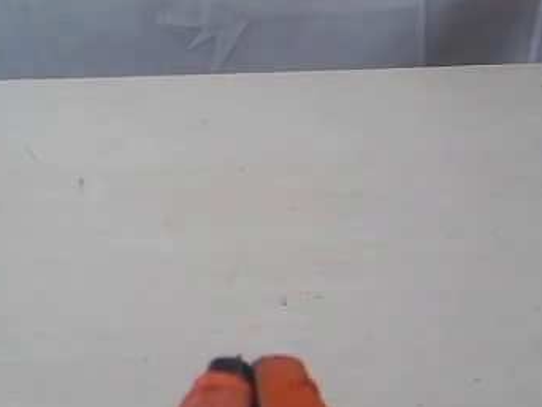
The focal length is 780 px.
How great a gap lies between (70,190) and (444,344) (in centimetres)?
26.2

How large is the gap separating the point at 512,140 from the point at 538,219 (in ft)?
0.338

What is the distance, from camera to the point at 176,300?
418mm

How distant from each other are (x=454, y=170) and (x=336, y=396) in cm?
22.7

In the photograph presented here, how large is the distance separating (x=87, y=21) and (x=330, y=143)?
1.008 feet

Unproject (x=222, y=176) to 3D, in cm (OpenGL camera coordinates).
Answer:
(-3.3, 1.8, -52.7)

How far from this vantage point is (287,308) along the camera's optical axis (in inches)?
16.24

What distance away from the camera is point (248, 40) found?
0.753 m

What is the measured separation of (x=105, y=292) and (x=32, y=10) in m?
0.410

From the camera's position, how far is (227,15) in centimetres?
73.8

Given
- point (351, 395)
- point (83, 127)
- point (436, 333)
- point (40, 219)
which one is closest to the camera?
point (351, 395)

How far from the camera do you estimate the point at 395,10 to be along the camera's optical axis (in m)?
0.736

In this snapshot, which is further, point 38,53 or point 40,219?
point 38,53

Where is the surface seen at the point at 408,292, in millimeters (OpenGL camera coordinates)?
(74, -48, -424)

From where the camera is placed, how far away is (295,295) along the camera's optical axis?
1.382 feet

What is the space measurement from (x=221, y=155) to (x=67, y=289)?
6.60 inches

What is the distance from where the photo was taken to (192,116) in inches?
23.84

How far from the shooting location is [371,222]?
0.481 m

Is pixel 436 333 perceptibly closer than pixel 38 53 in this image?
Yes

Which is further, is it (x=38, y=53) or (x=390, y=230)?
(x=38, y=53)

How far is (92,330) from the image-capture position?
1.306 feet

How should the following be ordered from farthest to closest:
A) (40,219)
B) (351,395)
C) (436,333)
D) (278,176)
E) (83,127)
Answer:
1. (83,127)
2. (278,176)
3. (40,219)
4. (436,333)
5. (351,395)

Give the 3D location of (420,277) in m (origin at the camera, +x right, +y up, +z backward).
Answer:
(0.083, -0.041, -0.434)
